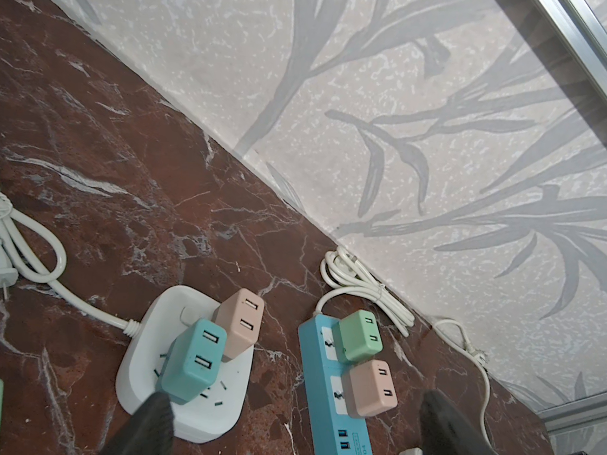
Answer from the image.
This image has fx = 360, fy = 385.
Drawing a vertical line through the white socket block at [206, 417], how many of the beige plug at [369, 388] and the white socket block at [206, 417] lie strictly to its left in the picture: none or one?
none
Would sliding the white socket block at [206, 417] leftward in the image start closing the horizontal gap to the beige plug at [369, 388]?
no
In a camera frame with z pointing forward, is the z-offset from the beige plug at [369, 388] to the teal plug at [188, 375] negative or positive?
negative
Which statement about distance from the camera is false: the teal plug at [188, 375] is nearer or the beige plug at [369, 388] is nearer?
the beige plug is nearer
